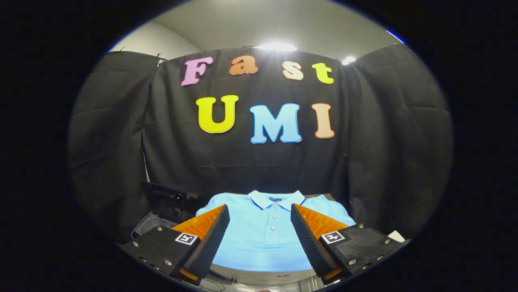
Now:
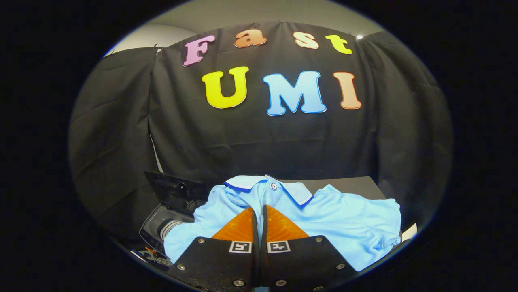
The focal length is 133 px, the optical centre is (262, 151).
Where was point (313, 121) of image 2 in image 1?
[289, 149]
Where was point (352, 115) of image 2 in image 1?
[325, 143]
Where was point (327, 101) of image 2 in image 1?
[303, 131]
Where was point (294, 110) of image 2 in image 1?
[273, 139]
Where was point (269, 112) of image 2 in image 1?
[252, 140]
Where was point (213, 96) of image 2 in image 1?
[204, 120]
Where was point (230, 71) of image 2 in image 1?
[222, 98]
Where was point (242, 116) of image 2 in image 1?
[228, 142]
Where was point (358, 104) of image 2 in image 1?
[331, 133]
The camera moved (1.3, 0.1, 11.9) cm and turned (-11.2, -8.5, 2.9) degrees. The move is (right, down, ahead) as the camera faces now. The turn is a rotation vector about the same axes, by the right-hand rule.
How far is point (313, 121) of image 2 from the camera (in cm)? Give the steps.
In image 1: (289, 149)
Lens distortion: too large to triangulate
Depth ≈ 73.6 cm
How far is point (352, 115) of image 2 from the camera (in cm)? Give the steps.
In image 1: (325, 143)
Lens distortion: too large to triangulate
Depth ≈ 67.1 cm
